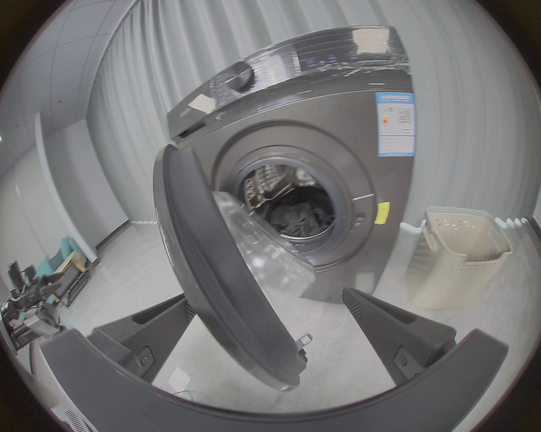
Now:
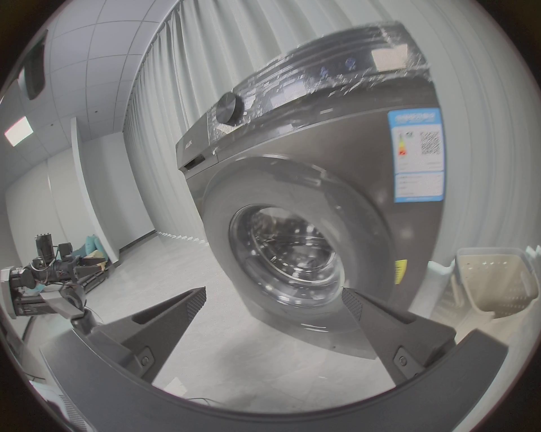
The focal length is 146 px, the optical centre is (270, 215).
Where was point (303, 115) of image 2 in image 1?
[311, 87]
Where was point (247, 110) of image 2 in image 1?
[259, 79]
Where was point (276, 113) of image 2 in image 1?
[287, 84]
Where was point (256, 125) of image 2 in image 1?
[268, 92]
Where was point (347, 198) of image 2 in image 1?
[342, 153]
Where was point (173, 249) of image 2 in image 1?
[152, 236]
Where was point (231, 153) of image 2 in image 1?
[237, 117]
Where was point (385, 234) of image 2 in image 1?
[371, 181]
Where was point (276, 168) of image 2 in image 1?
[283, 130]
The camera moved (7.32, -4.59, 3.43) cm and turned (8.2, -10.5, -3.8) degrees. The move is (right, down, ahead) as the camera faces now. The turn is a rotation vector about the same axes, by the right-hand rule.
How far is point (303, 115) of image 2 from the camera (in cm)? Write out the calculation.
In image 1: (311, 87)
Lens distortion: too large to triangulate
Depth by eye ≈ 16.9 cm
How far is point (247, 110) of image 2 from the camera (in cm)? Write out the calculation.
In image 1: (259, 79)
Lens distortion: too large to triangulate
Depth by eye ≈ 20.4 cm
